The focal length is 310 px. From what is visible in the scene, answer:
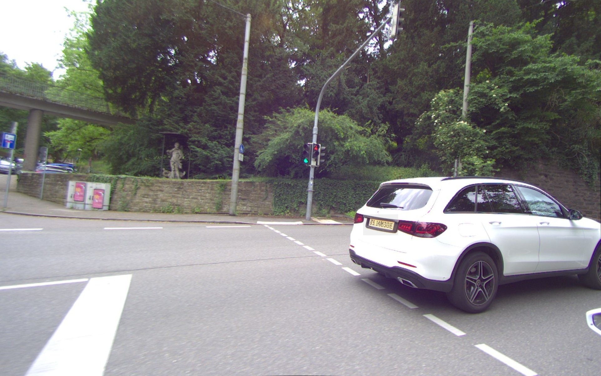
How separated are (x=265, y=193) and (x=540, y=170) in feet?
47.7

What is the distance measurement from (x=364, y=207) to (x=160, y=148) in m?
20.6

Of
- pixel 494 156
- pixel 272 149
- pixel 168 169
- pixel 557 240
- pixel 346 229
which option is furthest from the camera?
pixel 168 169

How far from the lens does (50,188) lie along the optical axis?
1734 centimetres

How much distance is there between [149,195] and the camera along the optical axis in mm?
14996

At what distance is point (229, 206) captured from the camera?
13.8 m

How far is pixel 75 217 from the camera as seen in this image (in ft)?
35.0

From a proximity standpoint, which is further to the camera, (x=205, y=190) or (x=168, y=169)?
(x=168, y=169)

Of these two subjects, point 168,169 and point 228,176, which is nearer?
point 228,176

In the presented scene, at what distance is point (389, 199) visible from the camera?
3541mm

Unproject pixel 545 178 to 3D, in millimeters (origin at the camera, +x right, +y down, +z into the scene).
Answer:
(12722, -575, 16176)

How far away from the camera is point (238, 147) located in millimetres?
13867

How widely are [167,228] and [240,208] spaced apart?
19.7 feet

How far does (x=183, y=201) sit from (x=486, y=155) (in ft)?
49.0

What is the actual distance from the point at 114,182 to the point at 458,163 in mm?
16953

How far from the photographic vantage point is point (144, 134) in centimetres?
2105

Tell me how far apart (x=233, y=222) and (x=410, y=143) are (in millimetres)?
14113

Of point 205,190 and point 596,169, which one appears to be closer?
point 205,190

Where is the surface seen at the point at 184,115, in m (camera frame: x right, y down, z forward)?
(-8.14, -4.92, 21.19)

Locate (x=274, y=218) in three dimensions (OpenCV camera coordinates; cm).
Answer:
(-114, 111, 1265)

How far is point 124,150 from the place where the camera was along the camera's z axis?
2118 centimetres

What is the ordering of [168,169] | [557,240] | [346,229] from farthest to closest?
[168,169], [557,240], [346,229]

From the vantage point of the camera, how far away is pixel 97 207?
48.8 feet
